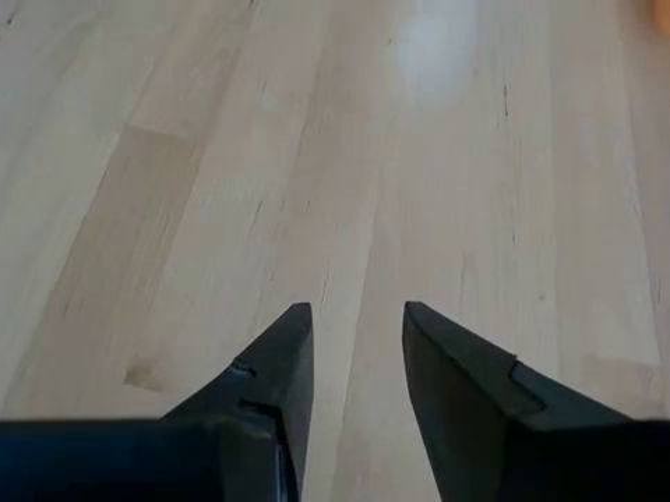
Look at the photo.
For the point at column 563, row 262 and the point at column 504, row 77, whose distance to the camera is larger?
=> the point at column 504, row 77
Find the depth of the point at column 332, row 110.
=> roughly 10.1 inches
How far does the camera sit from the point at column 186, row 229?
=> roughly 8.6 inches
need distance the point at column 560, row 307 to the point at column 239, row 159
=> roughly 6.9 inches
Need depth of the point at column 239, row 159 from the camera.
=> roughly 9.3 inches
